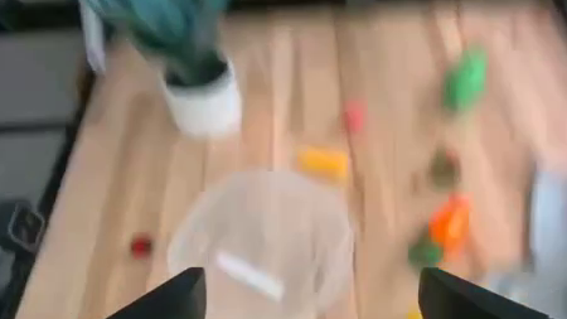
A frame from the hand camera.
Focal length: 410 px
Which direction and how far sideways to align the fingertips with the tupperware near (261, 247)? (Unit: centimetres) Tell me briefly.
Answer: 3.7 centimetres to the left to line up with the tupperware near (261, 247).
